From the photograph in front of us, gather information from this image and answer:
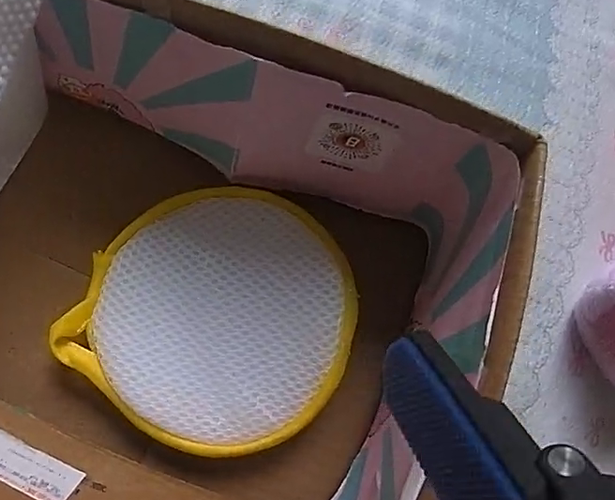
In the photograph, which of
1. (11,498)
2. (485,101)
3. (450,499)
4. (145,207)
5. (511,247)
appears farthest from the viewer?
(485,101)

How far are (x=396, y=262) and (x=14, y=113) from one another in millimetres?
179

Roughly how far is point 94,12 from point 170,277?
0.11 metres

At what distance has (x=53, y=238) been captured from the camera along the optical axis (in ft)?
0.79

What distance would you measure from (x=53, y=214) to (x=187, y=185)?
63 millimetres

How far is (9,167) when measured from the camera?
0.771ft

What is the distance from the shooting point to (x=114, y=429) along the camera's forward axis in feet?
0.74

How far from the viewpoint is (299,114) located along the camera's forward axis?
19.7cm

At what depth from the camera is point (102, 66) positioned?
0.697 feet

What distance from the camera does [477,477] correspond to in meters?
0.09

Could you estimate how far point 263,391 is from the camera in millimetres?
221

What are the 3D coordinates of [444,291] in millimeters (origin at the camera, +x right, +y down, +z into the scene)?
(53, 16, 218)

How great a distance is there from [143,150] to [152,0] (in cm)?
9.3

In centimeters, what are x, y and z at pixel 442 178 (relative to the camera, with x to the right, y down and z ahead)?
(5.2, -2.5, 21.3)

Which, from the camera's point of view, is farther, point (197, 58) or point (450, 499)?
point (197, 58)

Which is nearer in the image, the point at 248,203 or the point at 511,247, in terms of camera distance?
the point at 511,247

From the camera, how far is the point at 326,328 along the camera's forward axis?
227 millimetres

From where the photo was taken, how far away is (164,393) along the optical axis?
0.22 meters

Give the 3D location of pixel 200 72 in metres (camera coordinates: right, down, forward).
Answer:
(-0.036, -0.062, 0.193)

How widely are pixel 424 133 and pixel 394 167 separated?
0.090 feet

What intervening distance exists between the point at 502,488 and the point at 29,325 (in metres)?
0.21

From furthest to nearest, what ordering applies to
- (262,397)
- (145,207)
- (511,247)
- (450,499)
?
1. (145,207)
2. (262,397)
3. (511,247)
4. (450,499)

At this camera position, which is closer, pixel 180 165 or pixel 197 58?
pixel 197 58
